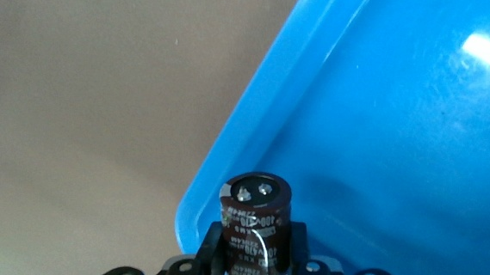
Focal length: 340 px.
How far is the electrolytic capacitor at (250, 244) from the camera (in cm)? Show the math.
Actual span ≈ 2.7 cm
Edge pixels: (226, 244), (290, 244)
Apparent span = 290 - 226 = 64 px
Distance = focal length × actual span / apparent span = 340 × 2.7 / 64 = 14.3 cm
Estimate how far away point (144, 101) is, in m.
0.207
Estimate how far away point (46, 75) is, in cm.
21.8
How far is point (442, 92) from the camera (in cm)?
16.3
